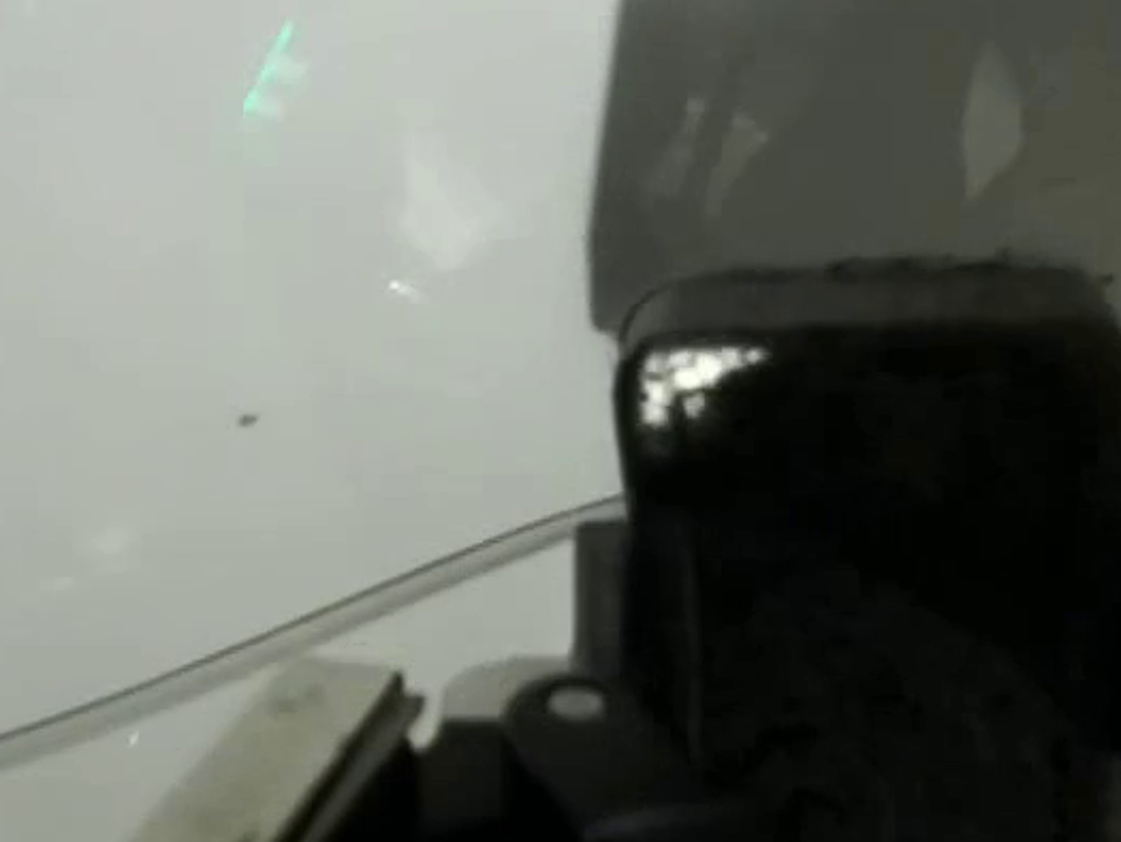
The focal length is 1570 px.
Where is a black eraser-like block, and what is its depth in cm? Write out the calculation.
Position in the image: (878, 434)
Endpoints: (624, 607), (1115, 607)
Apparent size = 1115 - 624 = 491 px
Actual size ≈ 4.7 cm
Distance from the camera = focal length * actual size / apparent size = 1570 * 4.7 / 491 = 15.0 cm
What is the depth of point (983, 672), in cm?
15.0
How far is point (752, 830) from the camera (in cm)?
9.9
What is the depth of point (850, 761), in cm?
15.2
